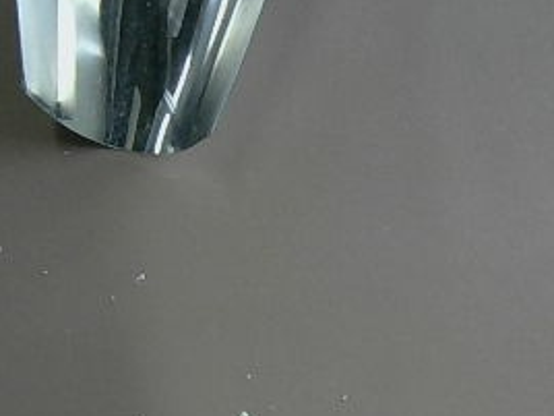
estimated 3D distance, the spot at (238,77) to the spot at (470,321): 12.6 cm
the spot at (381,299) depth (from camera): 35.8 cm
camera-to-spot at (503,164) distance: 35.5 cm
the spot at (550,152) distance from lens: 35.4 cm
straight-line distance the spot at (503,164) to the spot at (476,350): 7.1 cm
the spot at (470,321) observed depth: 35.6 cm
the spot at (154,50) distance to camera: 34.4 cm
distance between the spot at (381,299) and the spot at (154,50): 12.2 cm
